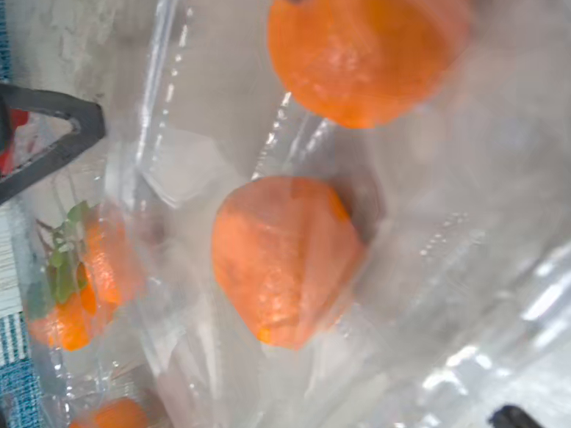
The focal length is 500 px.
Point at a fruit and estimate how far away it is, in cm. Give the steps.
Location: (289, 252)
Edge pixels: (227, 296), (348, 214)
Size in pixels = √((348 - 227)² + (296 - 214)²) = 146 px
True size ≈ 6.0 cm
Depth = focal length × true size / size in pixels = 500 × 6.0 / 146 = 20.5 cm
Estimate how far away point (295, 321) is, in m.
0.20
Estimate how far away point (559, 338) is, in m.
0.13
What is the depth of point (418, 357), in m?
0.17
